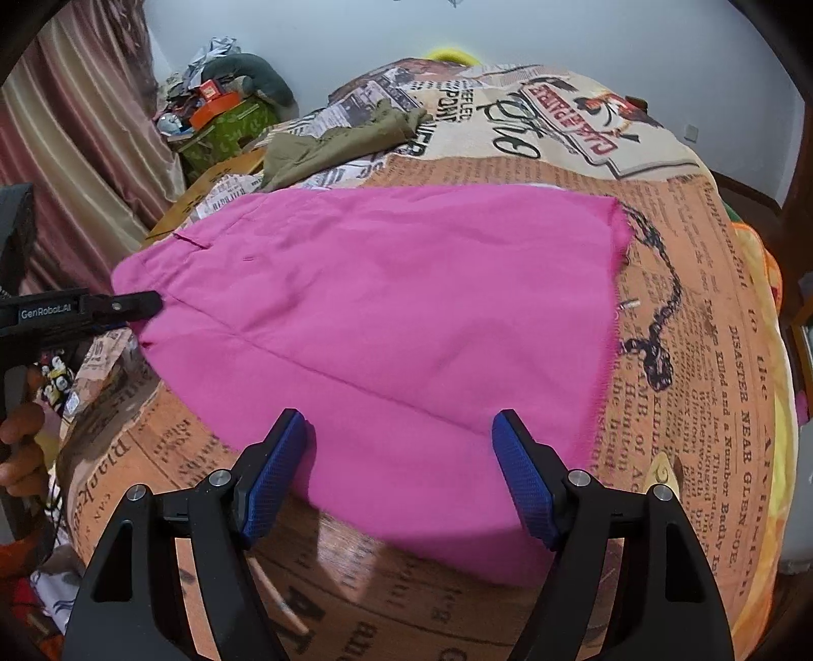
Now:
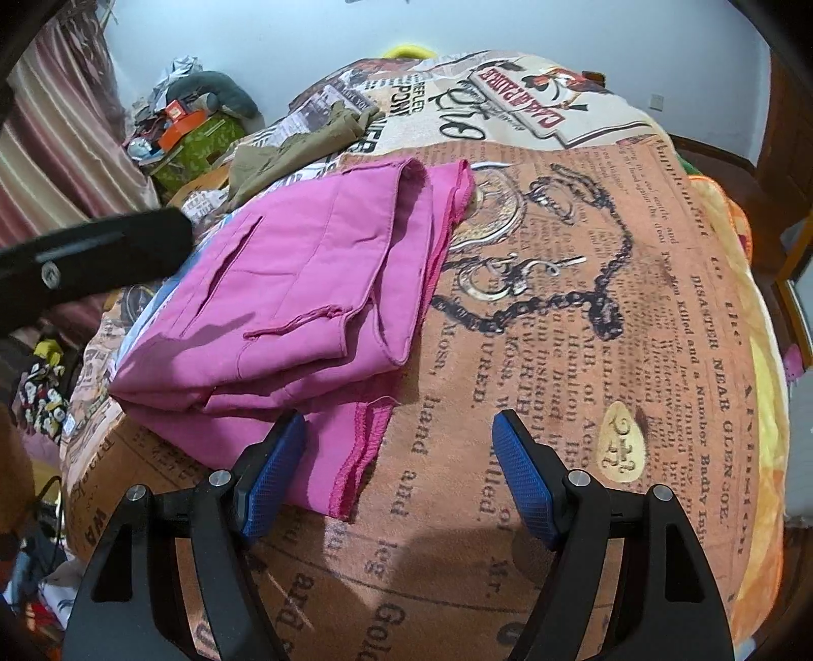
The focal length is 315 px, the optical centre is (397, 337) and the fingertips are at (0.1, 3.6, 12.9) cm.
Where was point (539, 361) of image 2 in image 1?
[599, 409]
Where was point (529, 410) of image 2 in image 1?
[586, 458]
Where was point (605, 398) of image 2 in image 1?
[652, 449]
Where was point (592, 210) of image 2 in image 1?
[644, 249]
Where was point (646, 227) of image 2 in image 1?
[692, 272]
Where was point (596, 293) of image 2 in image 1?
[651, 341]
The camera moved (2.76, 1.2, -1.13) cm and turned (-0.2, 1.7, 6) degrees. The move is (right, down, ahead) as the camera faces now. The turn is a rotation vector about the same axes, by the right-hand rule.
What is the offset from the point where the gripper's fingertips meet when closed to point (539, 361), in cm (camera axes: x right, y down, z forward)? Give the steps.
In image 1: (599, 409)
Lens distortion: too large to triangulate
Depth ~ 13.6 cm
Right of the camera ~ 6.6 cm
Down from the camera ~ 1.1 cm
From the fingertips = (right, down, depth) - fingertips = (6.6, 1.1, 13.6) - (0.1, 3.6, 12.9) = (6.5, -2.5, 0.7) cm
Between the fingers? no
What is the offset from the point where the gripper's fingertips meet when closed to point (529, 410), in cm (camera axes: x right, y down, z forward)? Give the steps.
In image 1: (586, 458)
Lens distortion: too large to triangulate
Depth ~ 12.4 cm
Right of the camera ~ 5.7 cm
Down from the camera ~ 3.1 cm
From the fingertips = (right, down, depth) - fingertips = (5.7, 3.1, 12.4) - (0.1, 3.6, 12.9) = (5.6, -0.5, -0.5) cm
Between the fingers? no
